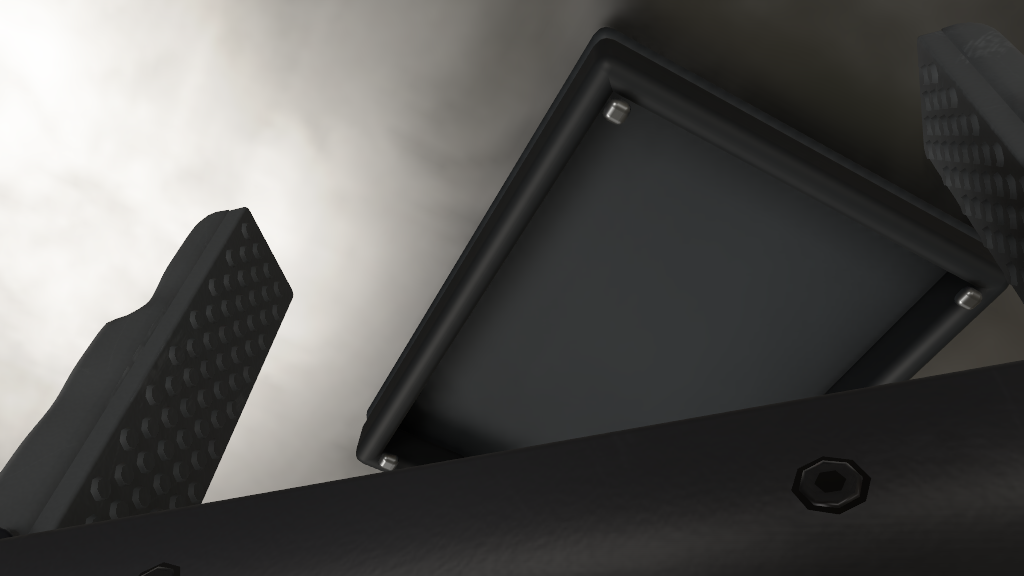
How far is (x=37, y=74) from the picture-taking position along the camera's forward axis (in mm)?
259

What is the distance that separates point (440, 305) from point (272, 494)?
199 millimetres

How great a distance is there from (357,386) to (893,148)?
185 millimetres

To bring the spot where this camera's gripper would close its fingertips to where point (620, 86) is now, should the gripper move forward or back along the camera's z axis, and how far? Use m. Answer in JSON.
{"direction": "forward", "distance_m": 0.068}

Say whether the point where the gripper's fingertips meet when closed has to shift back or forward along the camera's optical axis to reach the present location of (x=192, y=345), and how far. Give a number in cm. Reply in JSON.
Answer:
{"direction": "back", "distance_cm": 1.9}

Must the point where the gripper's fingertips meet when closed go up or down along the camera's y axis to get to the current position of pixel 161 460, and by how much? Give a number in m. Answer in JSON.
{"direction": "down", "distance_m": 0.041}

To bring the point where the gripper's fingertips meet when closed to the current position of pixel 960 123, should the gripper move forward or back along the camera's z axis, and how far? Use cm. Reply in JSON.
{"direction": "back", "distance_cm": 3.4}

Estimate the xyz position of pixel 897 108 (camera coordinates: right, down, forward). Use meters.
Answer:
(0.103, -0.048, 0.249)

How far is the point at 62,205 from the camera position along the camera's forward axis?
284mm

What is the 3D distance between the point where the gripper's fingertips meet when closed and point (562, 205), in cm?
10.9

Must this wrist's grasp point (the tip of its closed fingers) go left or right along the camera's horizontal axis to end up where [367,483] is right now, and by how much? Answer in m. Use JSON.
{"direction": "left", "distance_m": 0.021}

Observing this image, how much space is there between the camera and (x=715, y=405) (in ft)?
0.994

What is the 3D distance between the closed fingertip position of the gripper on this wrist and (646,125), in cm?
10.0

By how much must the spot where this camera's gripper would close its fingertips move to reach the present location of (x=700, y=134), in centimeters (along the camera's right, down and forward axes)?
(3.7, -2.0, 7.5)

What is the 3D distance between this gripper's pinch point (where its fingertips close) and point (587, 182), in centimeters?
10.5

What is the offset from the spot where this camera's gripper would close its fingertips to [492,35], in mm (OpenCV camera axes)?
(-15, -48, 90)

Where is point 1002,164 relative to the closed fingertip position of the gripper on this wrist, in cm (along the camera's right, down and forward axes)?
(4.8, 0.4, -4.5)

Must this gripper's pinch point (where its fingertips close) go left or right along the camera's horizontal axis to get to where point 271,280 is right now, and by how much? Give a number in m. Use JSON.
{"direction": "left", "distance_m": 0.052}

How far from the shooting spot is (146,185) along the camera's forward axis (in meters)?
0.278
